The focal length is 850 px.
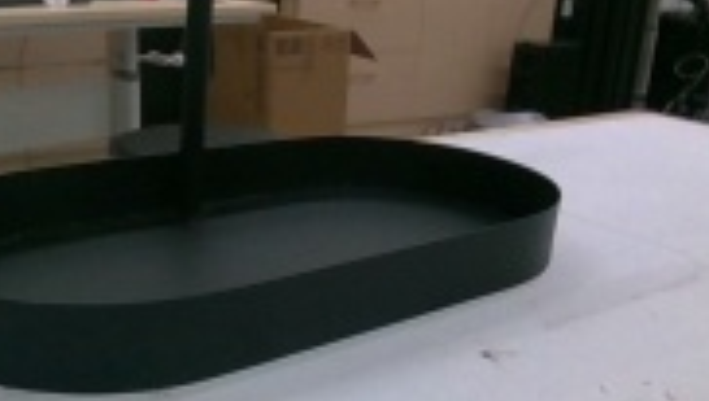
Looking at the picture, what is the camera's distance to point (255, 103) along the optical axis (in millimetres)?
2292

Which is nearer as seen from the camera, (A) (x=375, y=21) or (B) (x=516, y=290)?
(B) (x=516, y=290)

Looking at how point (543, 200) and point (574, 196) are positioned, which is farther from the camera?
point (574, 196)

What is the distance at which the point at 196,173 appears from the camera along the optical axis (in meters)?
0.410

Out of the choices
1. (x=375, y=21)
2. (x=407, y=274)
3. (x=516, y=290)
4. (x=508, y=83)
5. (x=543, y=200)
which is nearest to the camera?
(x=407, y=274)

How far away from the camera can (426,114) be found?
3.173 meters

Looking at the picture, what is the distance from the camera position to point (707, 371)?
11.99 inches

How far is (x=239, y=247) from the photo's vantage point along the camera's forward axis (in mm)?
384

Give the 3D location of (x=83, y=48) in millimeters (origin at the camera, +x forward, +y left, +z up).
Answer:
(1970, 644, 359)

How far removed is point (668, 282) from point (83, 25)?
130.4cm

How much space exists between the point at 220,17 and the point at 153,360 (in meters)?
1.546

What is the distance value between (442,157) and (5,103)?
5.138 ft

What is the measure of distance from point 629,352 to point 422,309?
7.5 cm

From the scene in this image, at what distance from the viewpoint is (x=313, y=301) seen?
0.287m

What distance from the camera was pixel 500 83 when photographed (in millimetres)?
3378

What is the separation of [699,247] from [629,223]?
0.040 meters

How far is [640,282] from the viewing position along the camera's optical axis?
1.255ft

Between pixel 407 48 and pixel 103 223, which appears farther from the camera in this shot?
pixel 407 48

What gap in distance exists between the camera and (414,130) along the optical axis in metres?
3.161

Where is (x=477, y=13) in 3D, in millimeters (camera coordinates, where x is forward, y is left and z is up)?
(3197, -436, 681)

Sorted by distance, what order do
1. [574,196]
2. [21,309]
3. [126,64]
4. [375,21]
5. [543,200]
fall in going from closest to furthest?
[21,309], [543,200], [574,196], [126,64], [375,21]

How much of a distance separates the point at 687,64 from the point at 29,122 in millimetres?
2692

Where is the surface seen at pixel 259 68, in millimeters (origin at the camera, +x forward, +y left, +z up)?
(2251, 259, 349)
